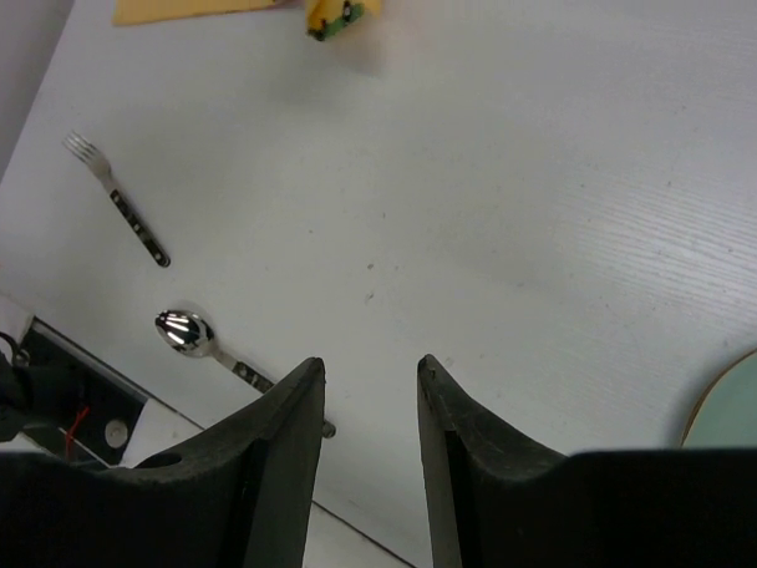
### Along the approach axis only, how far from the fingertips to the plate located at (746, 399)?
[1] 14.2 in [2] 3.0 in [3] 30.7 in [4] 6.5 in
[2] 3.0 in

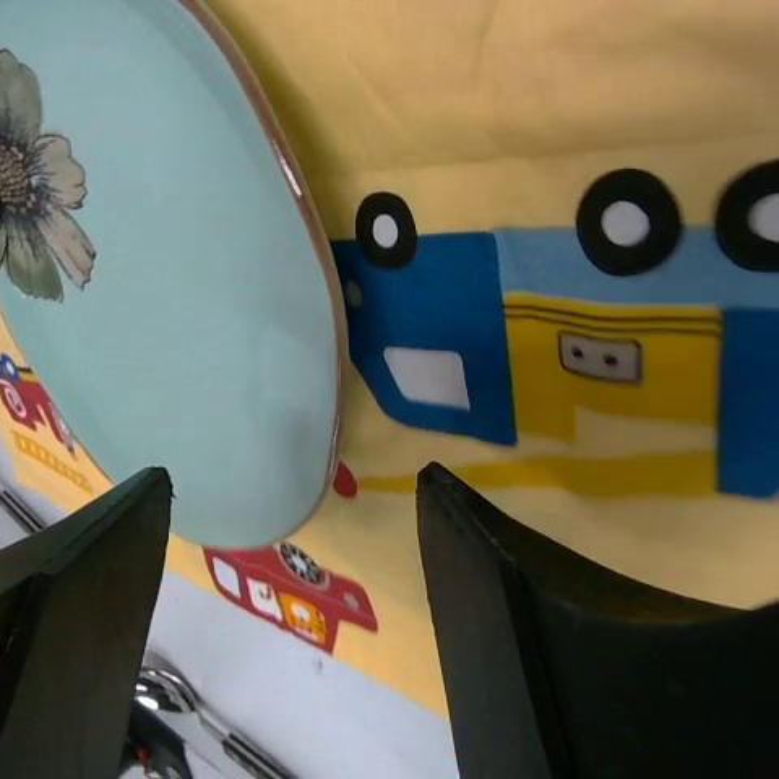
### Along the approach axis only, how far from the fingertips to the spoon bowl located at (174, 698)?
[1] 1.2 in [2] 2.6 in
[1] 1.2 in

